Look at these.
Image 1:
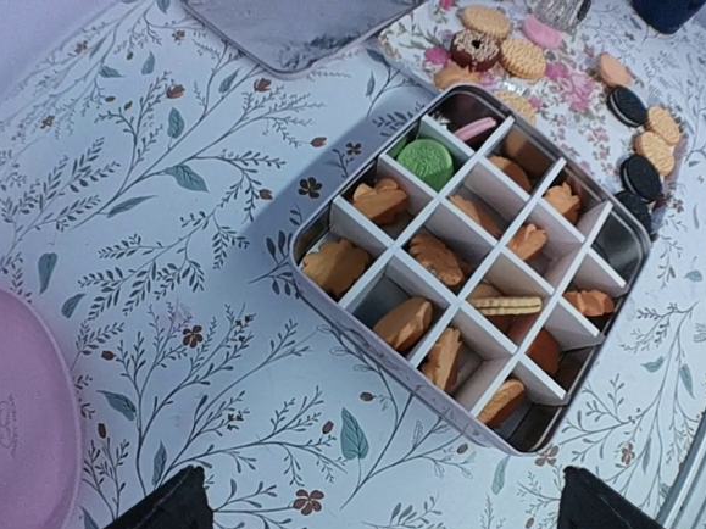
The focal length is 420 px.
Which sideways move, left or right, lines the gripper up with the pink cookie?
Right
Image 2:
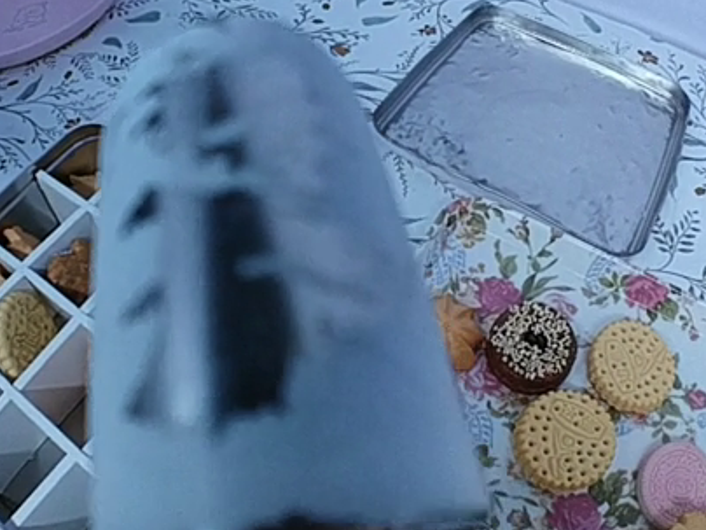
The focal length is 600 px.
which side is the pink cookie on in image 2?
Right
